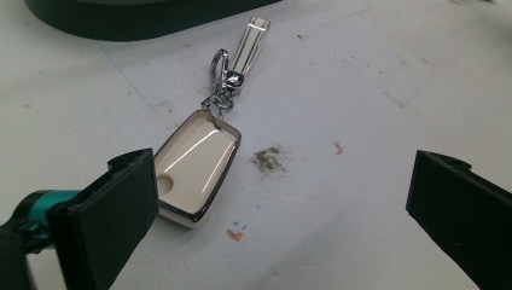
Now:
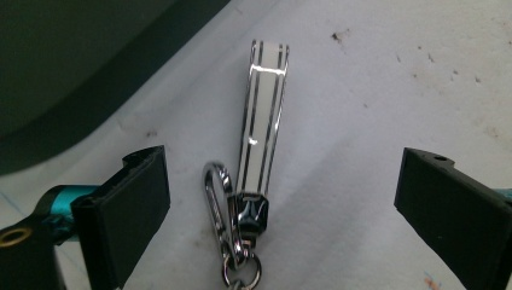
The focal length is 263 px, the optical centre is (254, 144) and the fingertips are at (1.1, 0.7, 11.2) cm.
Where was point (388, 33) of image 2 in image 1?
[330, 42]
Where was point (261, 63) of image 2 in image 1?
[253, 24]
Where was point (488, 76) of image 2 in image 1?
[387, 72]
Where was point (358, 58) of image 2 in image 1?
[310, 47]
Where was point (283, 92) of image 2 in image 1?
[262, 37]
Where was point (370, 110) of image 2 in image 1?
[313, 67]
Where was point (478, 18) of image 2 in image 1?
[384, 49]
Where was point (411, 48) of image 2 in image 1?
[342, 50]
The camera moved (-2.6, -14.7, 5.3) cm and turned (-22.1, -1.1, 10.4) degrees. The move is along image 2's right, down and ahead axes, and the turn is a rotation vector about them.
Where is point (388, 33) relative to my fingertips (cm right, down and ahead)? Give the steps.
In image 1: (330, 42)
Lens distortion: small
With the camera's turn undone = (330, 42) rotated by (22.1, 1.1, -10.4) degrees = (322, -123)
Parallax in y = -123 − 33 = -156 px
Pixels from centre = -123 − 144 = -267 px
Depth = (focal length × move down − pixels from centre × move ahead) / parallax = (263 × (-14.7) − (-267) × 5.3) / (-156) = (-3866.1 − (-1415.1)) / (-156) = -2451 / (-156) = 15.7 cm
Right of the camera = (x − centre x) × depth / focal length = (388 − 254) × 15.7 / 263 = 8.0 cm
Down from the camera = (y − centre y) × depth / focal length = (33 − 144) × 15.7 / 263 = -6.6 cm
From the fingertips = (right, down, depth) − fingertips = (8.0, -6.6, 15.7) − (1.1, 0.7, 11.2) = (6.9, -7.3, 4.5) cm
Between the fingers? no
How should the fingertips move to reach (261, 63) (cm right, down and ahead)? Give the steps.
In image 1: (253, 24)
Lens distortion: small
With the camera's turn undone = (253, 24) rotated by (22.1, 1.1, -10.4) degrees = (219, -131)
Parallax in y = -131 − 63 = -194 px
Pixels from centre = -131 − 144 = -275 px
Depth = (focal length × move down − pixels from centre × move ahead) / parallax = (263 × (-14.7) − (-275) × 5.3) / (-194) = (-3866.1 − (-1457.5)) / (-194) = -2408.6 / (-194) = 12.4 cm
Right of the camera = (x − centre x) × depth / focal length = (261 − 254) × 12.4 / 263 = 0.3 cm
Down from the camera = (y − centre y) × depth / focal length = (63 − 144) × 12.4 / 263 = -3.8 cm
From the fingertips = (right, down, depth) − fingertips = (0.3, -3.8, 12.4) − (1.1, 0.7, 11.2) = (-0.8, -4.5, 1.2) cm
Between the fingers? no
